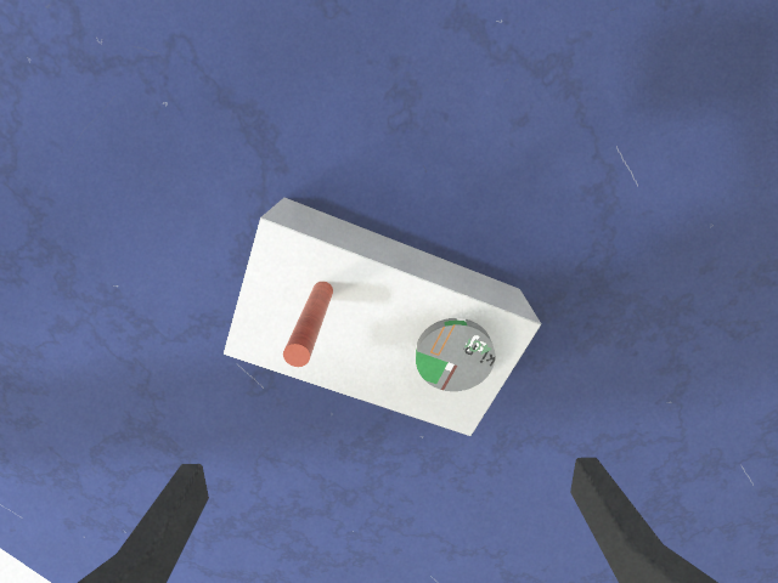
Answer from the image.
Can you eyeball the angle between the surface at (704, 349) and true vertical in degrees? 90
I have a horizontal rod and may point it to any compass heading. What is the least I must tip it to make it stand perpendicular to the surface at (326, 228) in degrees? 0
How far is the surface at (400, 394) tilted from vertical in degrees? 90
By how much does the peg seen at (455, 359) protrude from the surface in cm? 0.7
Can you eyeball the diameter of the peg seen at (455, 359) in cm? 3.6
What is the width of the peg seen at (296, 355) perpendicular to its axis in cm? 0.9
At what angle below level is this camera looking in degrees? 65
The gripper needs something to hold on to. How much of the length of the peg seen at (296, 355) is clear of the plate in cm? 5.2
